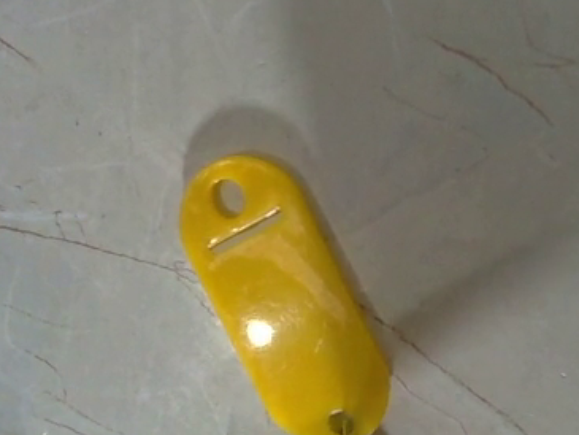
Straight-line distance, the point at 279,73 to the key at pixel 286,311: 3.6 cm.
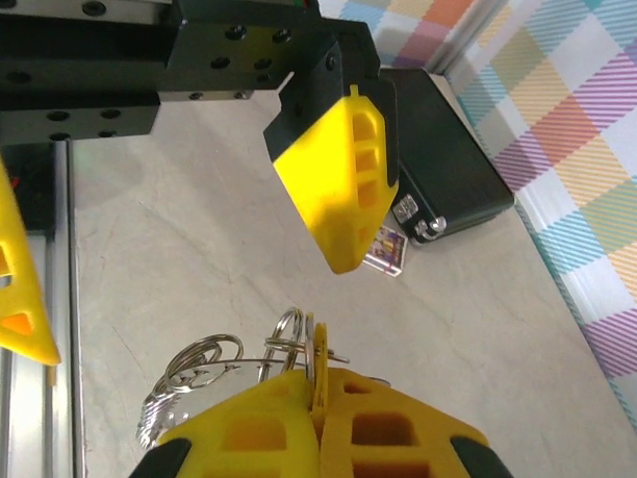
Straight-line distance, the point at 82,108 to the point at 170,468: 11.5 cm.
